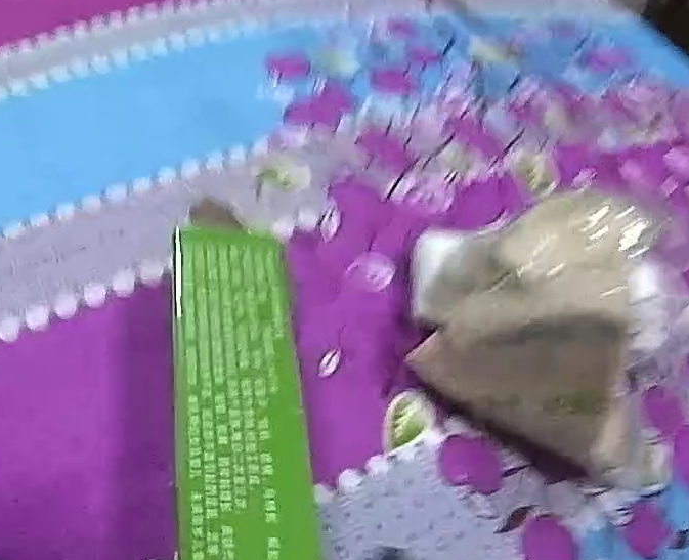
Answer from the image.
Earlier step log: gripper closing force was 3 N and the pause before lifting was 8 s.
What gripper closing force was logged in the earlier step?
The logged closing force was 3 N.
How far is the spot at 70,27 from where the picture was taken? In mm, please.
Around 258 mm.
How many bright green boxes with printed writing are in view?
There is one.
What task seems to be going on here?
Possibly picking up or sorting packaged items.
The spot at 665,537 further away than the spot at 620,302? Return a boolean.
True
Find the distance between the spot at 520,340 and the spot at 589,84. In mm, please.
Around 232 mm.
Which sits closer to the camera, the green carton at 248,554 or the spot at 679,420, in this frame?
The green carton at 248,554.
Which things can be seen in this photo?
A printed box, a crumpled brownish package and a patterned cloth.
